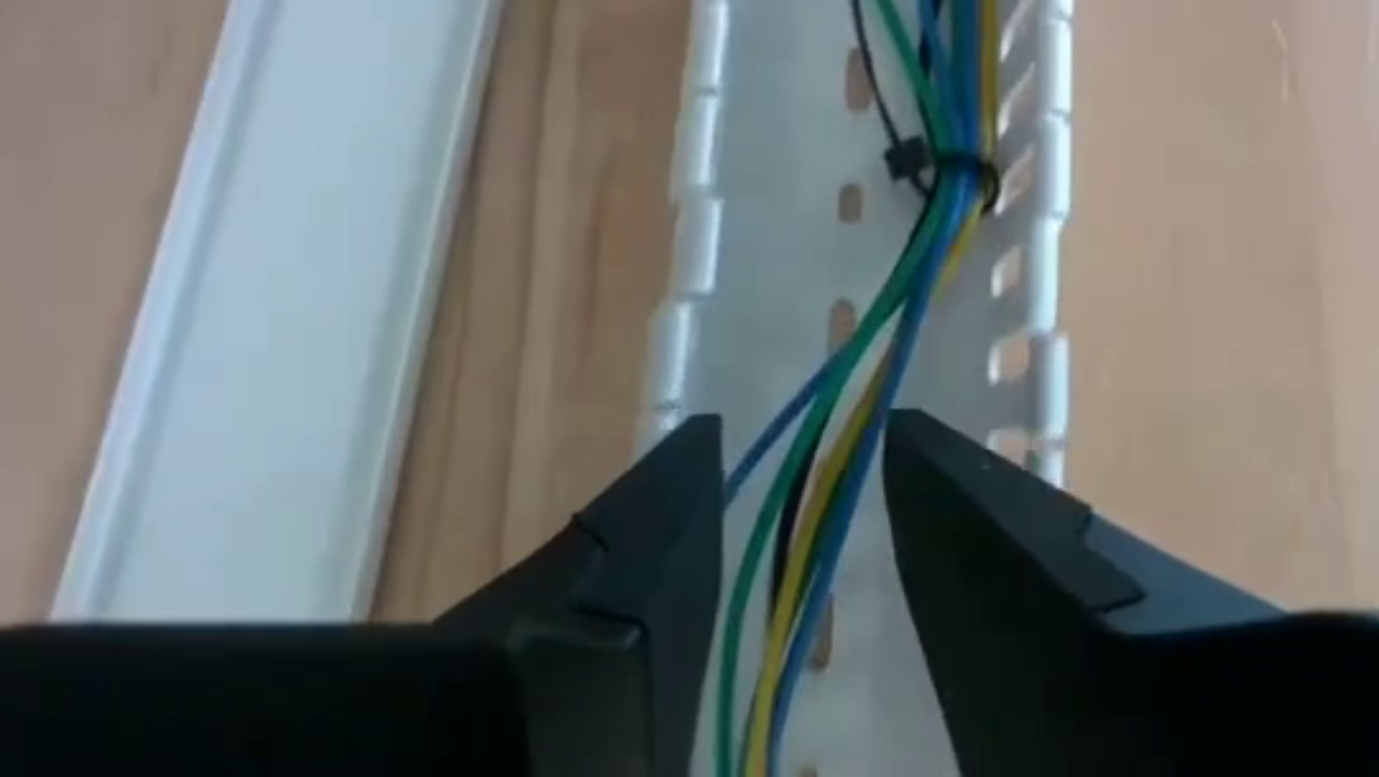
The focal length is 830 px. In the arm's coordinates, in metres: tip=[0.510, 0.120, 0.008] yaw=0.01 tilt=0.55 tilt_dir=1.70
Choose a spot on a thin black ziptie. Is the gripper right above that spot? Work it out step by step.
Thin black ziptie: at (918, 169)
Where the gripper would land: (833, 462)
Gap right in the picture ≈ 0.016 m
Gap up in the picture ≈ 0.053 m
Picture right, in the arm's axes = (cos(yaw), sin(yaw)) = (cos(0.01), sin(0.01)) = (1.000, 0.010)
Picture up, in the arm's axes = (-sin(yaw), cos(yaw)) = (-0.010, 1.000)
Move = gap right · picture right + gap up · picture up = 0.016 · (1.000, 0.010) + 0.053 · (-0.010, 1.000) = (0.015, 0.053) m
New position = tip + move = (0.510, 0.120) + (0.015, 0.053) = (0.525, 0.173) m
Length of the move = √(0.015² + 0.053²) = 0.055 m
Lined up (within 0.02 m)? 0.055 ≥ 0.02, so no
